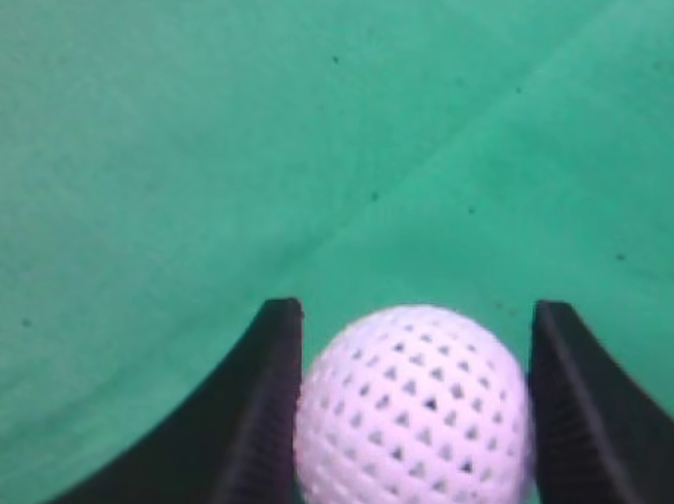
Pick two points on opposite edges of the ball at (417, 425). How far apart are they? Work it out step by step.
Physical size ≈ 3.3 cm
Endpoints: (296, 425), (530, 425)
Size in pixels = 530 − 296 = 234 px
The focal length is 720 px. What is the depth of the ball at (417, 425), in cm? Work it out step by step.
Depth = focal length × physical size ÷ size in pixels = 720 × 3.3 ÷ 234 = 10.2 cm
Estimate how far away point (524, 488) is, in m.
0.104
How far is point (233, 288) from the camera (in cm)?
14.4
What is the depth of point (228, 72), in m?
0.144
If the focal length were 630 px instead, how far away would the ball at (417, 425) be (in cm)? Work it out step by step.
Depth = focal length × physical size ÷ size in pixels = 630 × 3.3 ÷ 234 = 8.9 cm
